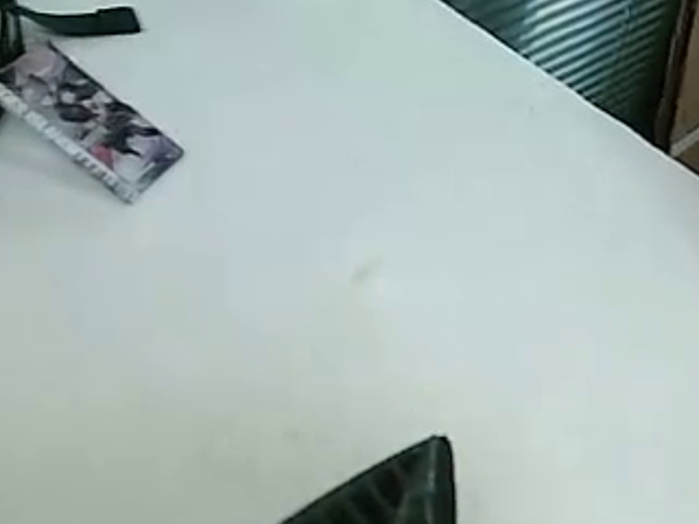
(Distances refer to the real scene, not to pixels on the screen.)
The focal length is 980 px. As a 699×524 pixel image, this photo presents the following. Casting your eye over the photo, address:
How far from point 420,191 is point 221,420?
0.606 feet

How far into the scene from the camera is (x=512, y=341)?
0.494 meters

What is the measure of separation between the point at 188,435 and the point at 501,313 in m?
0.166

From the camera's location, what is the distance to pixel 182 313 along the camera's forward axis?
49.8cm

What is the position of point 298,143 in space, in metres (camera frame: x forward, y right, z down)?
(0.589, -0.029, -0.069)

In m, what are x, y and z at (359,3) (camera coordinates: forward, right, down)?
(0.693, 0.008, -0.177)

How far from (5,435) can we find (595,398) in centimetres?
26.5

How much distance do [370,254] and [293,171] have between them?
75 millimetres

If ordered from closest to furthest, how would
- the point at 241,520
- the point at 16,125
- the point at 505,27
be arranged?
the point at 241,520, the point at 16,125, the point at 505,27

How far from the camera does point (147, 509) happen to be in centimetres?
42.5

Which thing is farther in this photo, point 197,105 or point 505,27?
point 505,27

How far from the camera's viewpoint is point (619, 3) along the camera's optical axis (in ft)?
4.203

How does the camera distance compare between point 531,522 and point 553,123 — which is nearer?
point 531,522

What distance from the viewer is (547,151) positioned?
1.955ft

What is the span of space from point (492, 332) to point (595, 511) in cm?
10.9

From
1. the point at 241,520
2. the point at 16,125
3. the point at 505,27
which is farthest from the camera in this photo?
the point at 505,27

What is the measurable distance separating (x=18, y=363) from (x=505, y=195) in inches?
10.56

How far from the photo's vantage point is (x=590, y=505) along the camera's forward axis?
1.414 feet

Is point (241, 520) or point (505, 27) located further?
point (505, 27)

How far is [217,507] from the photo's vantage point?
1.396ft

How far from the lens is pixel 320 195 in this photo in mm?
560

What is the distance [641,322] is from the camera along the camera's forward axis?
50.5 centimetres

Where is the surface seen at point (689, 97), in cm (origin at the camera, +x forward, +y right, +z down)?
(138.8, 49.0, -24.2)
